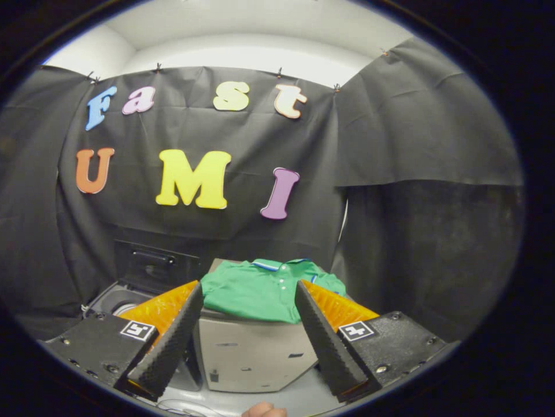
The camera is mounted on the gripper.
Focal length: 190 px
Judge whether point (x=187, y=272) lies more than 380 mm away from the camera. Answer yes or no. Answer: Yes.
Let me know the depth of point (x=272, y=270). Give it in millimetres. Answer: 453 mm.
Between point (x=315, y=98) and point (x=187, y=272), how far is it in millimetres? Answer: 1240 mm.
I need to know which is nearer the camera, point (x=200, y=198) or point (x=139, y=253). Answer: Point (x=139, y=253).
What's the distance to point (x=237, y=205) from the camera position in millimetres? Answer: 880 mm.
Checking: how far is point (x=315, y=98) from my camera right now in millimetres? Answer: 946 mm.
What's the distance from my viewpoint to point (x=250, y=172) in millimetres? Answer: 883 mm.
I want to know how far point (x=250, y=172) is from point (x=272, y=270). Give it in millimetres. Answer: 586 mm.
